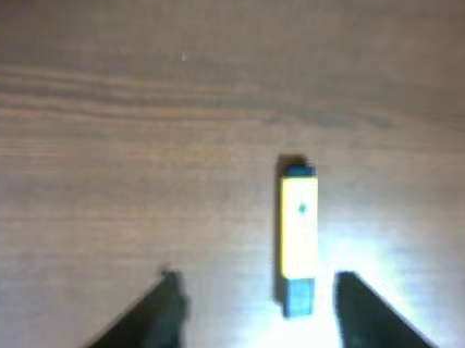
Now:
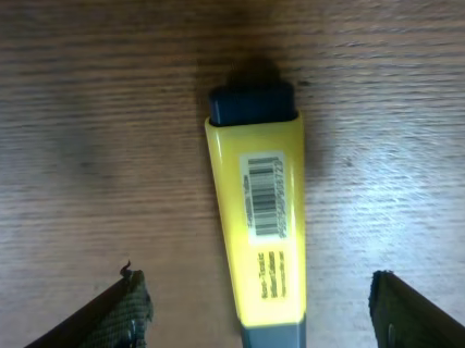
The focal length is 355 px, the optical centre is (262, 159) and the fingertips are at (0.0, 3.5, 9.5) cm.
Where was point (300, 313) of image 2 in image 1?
[313, 273]
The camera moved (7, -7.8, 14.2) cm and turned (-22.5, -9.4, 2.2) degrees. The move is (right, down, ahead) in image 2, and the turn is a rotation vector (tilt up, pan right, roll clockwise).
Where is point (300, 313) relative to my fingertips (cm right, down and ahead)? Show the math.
Match in image 1: (313, 273)
Lens distortion: small
Without the rotation = (313, 273) rotated by (22.5, 9.4, -2.2) degrees = (373, 128)
Disparity in y = 128 - 313 = -185 px
Pixels from centre = 128 - 159 = -31 px
Depth = (focal length · move down - pixels from centre · move ahead) / disparity = (355 · (-7.8) - (-31) · 14.2) / (-185) = (-2769 - (-440.2)) / (-185) = -2328.8 / (-185) = 12.6 cm
Right of the camera = (x - centre x) · depth / focal length = (300 - 262) · 12.6 / 355 = 1.3 cm
Down from the camera = (y - centre y) · depth / focal length = (313 - 159) · 12.6 / 355 = 5.5 cm
Offset = (right, down, depth) - fingertips = (1.3, 5.5, 12.6) - (0.0, 3.5, 9.5) = (1.3, 2.0, 3.1) cm
Between the fingers? no
